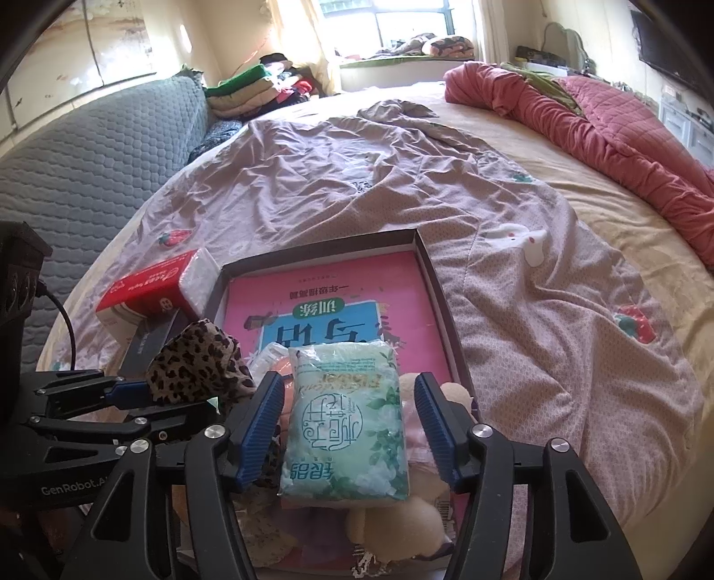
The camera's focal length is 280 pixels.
How much distance separates the camera from the leopard-print cloth located at (197, 362)? About 5.4 in.
Would the tissue pack located at (344, 424) be farther from the viewpoint than the tray located at (429, 277)? No.
How much further from the lens than the surface at (453, 518) is the surface at (303, 98)? About 53.2 in.
What's the camera depth reading for the surface at (379, 284)? About 10.6 in.
Find the distance between the surface at (381, 334) and the camera. About 9.2 in.
Depth to the surface at (563, 346), please. About 7.0 in.
farther from camera: the surface at (235, 395) or the surface at (574, 277)? The surface at (574, 277).
